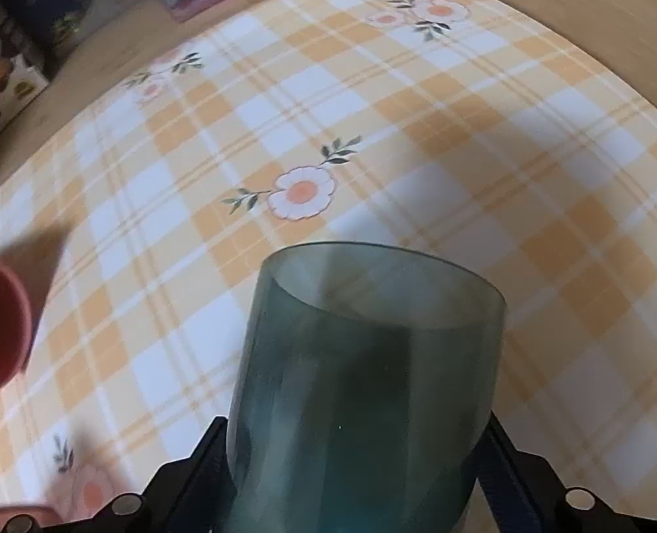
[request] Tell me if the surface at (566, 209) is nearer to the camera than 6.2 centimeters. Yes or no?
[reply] No.
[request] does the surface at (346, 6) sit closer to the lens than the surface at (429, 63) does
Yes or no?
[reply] No.
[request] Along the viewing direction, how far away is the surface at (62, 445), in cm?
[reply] About 15.0 centimeters.
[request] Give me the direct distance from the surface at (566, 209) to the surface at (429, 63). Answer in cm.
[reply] About 11.4 centimeters.
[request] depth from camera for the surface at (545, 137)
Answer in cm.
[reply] About 16.8 centimeters.
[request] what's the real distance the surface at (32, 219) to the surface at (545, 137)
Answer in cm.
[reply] About 31.6 centimeters.
